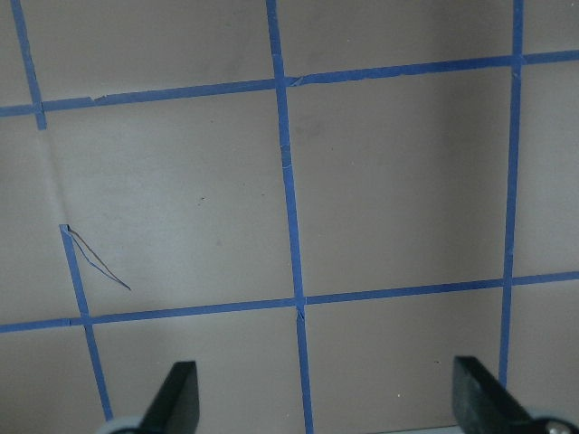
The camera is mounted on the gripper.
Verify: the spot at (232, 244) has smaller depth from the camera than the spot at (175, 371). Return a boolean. False
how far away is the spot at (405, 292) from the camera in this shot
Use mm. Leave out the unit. 485
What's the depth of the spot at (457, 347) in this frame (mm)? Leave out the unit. 505
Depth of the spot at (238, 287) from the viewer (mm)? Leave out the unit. 480
